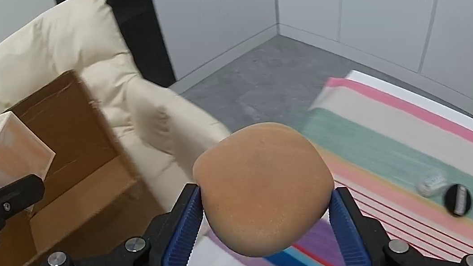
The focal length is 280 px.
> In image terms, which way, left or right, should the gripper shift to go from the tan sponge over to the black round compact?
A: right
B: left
A
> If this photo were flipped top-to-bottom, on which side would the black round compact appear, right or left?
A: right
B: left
A
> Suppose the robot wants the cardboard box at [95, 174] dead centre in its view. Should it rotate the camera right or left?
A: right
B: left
B
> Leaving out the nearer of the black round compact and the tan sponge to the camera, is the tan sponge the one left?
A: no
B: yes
A
